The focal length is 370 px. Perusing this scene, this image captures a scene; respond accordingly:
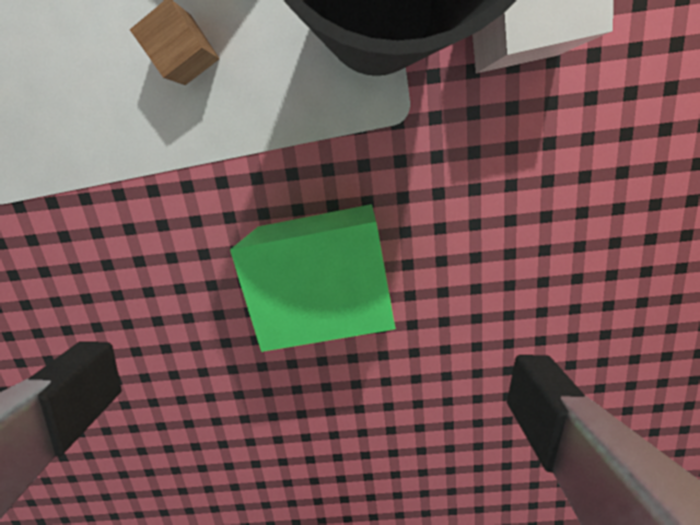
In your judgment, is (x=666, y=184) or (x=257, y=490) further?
(x=257, y=490)

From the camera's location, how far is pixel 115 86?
188 mm

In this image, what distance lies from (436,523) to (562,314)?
18.5 centimetres

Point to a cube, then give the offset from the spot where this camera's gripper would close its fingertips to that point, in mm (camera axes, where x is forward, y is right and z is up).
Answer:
(539,31), offset (42, 84, 121)

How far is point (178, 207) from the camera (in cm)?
20.8

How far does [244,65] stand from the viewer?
18.4cm

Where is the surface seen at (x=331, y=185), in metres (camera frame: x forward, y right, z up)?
(0.203, -0.010, 0.042)

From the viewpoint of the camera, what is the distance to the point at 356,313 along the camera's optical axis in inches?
6.78

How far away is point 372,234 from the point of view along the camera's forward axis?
16.1 cm

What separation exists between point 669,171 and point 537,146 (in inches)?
2.90

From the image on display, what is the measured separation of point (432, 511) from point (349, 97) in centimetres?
29.0

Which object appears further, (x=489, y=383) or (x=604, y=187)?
(x=489, y=383)

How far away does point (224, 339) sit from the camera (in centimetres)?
23.3

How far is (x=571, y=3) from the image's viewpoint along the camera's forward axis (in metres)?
0.14

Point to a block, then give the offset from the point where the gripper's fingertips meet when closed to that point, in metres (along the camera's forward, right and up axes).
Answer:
(315, 279), offset (0.066, -0.006, 0.023)

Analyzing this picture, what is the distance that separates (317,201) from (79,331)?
0.571 ft

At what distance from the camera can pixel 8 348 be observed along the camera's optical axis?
237 millimetres

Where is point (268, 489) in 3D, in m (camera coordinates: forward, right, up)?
(0.270, -0.060, -0.167)

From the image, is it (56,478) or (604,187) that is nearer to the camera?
(604,187)
